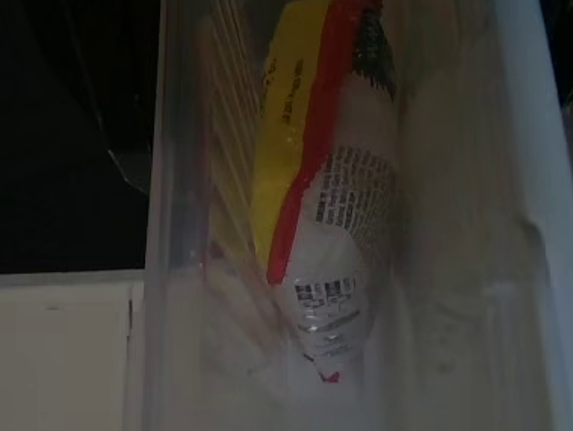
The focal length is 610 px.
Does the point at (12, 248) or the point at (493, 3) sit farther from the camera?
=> That would be the point at (12, 248).
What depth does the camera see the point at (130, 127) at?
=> Approximately 0.083 m.
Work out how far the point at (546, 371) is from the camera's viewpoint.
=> 0.064 m or so.
